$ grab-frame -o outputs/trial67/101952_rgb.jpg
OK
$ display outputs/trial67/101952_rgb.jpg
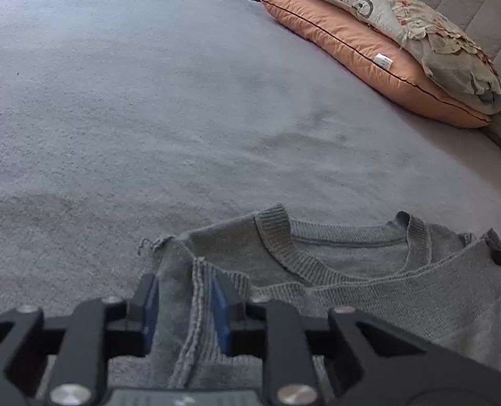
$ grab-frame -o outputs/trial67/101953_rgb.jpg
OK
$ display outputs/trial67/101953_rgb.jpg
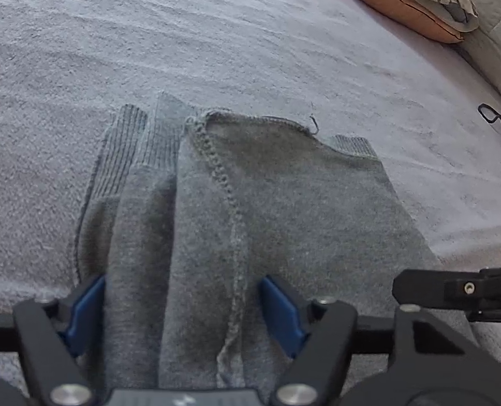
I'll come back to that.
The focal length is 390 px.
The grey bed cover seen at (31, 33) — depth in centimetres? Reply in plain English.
Somewhere near 23.1 cm.

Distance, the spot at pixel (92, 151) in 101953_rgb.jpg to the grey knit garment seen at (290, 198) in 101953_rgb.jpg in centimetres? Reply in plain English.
I get 10.7 cm.

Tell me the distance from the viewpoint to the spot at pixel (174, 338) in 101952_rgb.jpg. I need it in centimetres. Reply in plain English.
The depth is 18.5 cm.

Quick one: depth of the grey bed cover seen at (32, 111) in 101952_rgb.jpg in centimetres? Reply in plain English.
Approximately 30.5 cm.

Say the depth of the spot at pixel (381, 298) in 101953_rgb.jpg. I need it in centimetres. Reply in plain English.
Roughly 19.2 cm.

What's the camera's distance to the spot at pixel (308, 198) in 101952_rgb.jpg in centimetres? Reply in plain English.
Estimated at 36.5 cm.

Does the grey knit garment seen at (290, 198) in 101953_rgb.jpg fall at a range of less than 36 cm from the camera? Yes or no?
yes

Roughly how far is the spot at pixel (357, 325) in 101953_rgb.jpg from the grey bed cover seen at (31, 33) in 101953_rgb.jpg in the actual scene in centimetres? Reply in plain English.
It comes to 27.8 cm.

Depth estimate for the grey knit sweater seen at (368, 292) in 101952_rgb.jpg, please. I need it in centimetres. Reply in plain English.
It's 26.6 cm away.

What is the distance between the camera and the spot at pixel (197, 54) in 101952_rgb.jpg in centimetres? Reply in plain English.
58.5 cm or so.

